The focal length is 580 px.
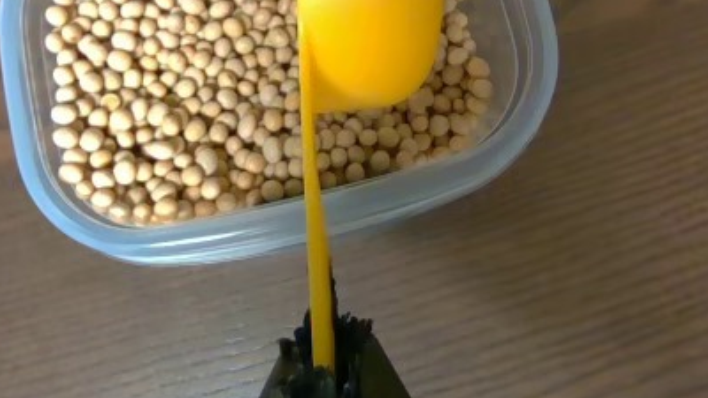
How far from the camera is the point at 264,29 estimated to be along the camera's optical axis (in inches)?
7.59

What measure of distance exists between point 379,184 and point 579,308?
11.2cm

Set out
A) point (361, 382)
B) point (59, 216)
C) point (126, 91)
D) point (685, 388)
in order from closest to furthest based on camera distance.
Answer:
point (361, 382)
point (59, 216)
point (126, 91)
point (685, 388)

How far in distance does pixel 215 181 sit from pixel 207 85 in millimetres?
37

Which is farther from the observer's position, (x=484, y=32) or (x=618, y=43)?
(x=618, y=43)

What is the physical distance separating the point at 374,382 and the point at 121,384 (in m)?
0.18

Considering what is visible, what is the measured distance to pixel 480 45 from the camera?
0.19 metres

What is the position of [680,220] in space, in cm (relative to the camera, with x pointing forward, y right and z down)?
(23.1, 12.6, 0.8)

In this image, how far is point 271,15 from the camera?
0.19m

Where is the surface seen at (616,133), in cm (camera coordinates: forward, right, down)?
(23.5, 10.4, -2.6)

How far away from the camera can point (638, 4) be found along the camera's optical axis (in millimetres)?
241

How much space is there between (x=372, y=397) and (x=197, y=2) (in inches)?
6.17

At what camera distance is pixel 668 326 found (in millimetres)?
226

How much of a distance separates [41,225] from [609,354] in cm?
23.1

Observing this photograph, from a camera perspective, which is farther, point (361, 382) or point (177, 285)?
point (177, 285)

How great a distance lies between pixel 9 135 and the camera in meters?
0.23

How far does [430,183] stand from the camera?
0.532 feet

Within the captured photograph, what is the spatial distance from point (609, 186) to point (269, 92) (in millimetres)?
139

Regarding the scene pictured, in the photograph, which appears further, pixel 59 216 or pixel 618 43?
pixel 618 43

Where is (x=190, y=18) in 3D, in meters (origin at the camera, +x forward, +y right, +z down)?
(0.187, -0.055, -0.061)

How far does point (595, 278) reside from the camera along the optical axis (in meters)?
0.23

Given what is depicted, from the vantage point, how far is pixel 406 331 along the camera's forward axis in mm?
226

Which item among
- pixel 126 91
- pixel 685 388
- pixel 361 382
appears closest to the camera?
pixel 361 382
